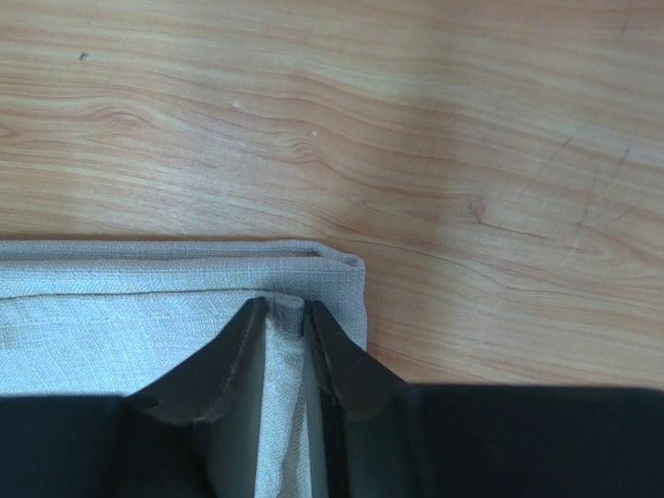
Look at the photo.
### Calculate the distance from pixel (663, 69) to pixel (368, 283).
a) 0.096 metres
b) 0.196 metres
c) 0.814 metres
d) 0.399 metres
a)

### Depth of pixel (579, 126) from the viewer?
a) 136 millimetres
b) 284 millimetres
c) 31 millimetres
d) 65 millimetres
a)

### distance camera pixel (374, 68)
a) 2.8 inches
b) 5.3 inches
b)

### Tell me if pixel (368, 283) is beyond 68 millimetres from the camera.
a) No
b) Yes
b)

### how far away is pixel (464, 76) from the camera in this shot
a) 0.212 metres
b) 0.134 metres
b)

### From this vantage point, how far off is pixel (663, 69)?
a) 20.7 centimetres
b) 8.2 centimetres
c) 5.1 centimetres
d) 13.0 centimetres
d)

